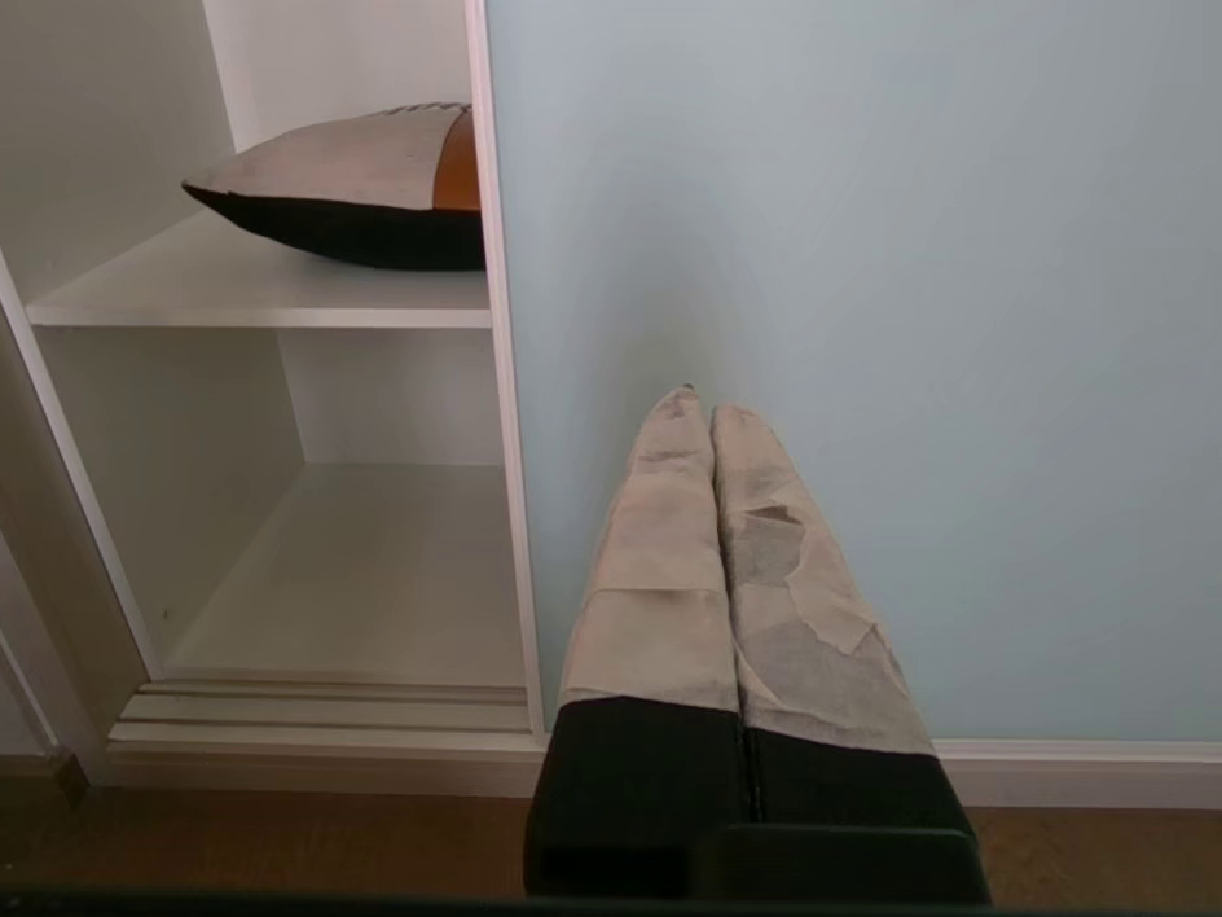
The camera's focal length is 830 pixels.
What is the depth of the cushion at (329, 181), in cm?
74.4
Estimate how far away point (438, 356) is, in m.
1.212
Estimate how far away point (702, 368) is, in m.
0.672
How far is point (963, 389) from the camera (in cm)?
68.8
